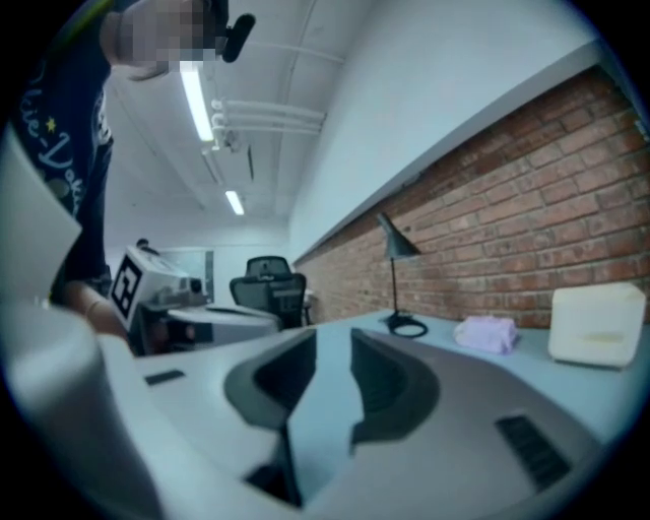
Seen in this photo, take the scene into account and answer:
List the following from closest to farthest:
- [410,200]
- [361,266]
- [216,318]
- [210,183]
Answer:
[216,318], [410,200], [361,266], [210,183]

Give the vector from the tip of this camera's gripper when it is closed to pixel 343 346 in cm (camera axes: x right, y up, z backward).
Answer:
(4.9, -25.0, -34.4)

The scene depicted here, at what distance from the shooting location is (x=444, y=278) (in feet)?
1.786

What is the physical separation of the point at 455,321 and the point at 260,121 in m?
2.469

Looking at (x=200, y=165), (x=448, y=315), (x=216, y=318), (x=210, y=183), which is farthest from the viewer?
(x=210, y=183)

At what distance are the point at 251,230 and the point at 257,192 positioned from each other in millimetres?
1493

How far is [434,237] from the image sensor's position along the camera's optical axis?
59.0cm

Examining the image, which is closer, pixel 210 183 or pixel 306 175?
pixel 306 175

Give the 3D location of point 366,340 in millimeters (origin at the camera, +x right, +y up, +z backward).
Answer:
(23, -57, -91)

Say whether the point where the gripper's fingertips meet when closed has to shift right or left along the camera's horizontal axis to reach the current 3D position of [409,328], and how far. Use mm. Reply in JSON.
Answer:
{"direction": "right", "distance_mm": 309}

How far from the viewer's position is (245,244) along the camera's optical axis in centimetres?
443.9

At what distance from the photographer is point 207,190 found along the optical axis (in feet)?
10.309

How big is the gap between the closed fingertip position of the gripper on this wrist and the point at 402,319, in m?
0.604

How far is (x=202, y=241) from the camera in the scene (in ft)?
13.151

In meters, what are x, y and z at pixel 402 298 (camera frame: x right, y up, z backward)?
(0.390, -0.240, -0.766)

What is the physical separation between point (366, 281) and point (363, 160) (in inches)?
32.35

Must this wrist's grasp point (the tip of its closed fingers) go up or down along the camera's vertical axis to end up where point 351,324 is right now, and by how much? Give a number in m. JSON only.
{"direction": "down", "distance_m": 0.274}

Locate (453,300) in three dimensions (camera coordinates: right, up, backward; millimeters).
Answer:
(490, -185, -499)

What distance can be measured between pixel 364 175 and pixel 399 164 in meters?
0.291

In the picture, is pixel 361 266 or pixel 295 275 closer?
pixel 295 275

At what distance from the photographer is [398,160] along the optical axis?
1.911 feet

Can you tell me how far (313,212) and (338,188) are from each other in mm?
792

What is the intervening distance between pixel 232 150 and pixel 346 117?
167.2 cm

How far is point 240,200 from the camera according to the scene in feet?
10.433

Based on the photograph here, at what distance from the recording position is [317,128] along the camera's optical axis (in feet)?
5.053

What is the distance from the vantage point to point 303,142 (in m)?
2.077

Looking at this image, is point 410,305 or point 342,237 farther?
point 342,237
